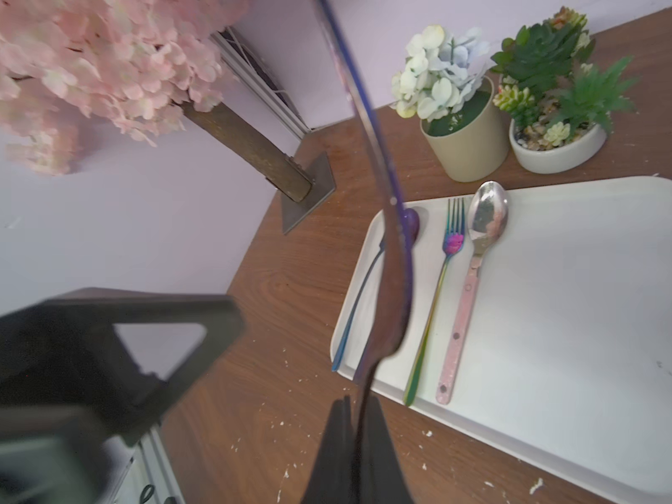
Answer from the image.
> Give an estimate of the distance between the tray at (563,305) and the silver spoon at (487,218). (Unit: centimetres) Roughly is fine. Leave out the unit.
10
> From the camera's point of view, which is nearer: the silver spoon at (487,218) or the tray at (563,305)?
tray
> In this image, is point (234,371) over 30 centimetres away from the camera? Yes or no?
Yes.
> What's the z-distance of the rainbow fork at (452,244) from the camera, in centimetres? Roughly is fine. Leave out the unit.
32
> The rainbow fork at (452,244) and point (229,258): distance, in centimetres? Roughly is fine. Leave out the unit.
58
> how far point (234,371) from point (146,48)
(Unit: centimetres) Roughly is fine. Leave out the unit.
46
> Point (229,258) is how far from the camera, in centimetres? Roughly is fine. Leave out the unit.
74
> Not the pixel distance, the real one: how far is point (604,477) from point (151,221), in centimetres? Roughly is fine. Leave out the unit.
76
